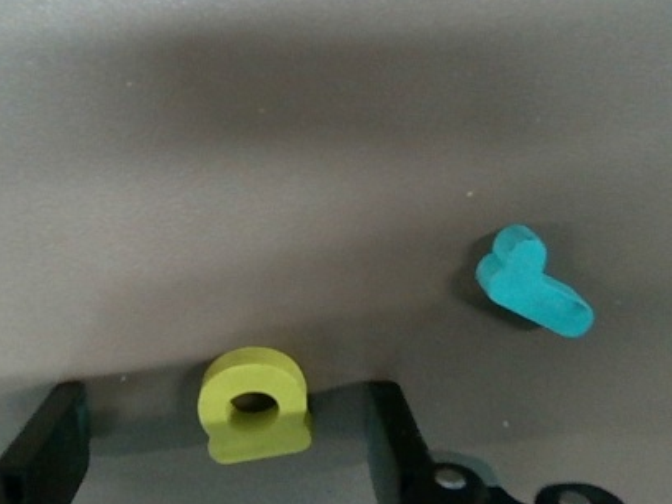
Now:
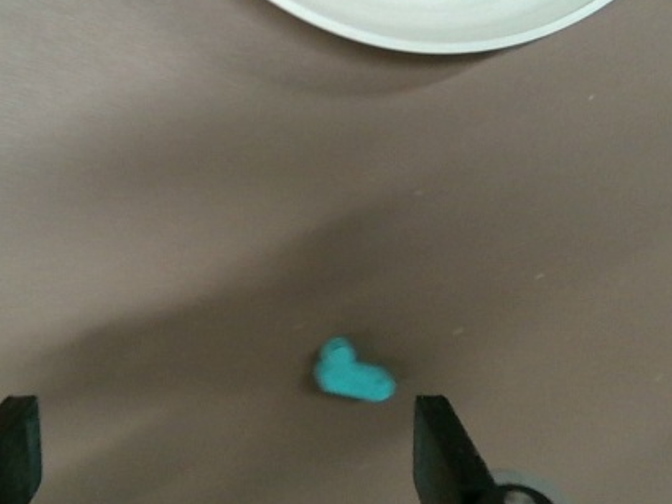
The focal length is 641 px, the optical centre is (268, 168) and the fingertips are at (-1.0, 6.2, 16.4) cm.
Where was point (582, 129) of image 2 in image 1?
out of view
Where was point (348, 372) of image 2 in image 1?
[529, 281]
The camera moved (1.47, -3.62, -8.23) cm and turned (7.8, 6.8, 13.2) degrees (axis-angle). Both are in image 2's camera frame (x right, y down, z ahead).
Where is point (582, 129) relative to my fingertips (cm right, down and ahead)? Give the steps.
In image 1: out of view, so can't triangulate
Depth by eye ~ 23.2 cm
Right of the camera = (x - centre x) * depth / focal length = (582 - 268) * 23.2 / 641 = 11.4 cm
Down from the camera = (y - centre y) * depth / focal length = (129 - 168) * 23.2 / 641 = -1.4 cm
Offset = (right, down, depth) - fingertips = (11.4, -1.4, 23.2) - (-1.0, 6.2, 16.4) = (12.4, -7.6, 6.8) cm
Would the fingertips close on that exact spot? no
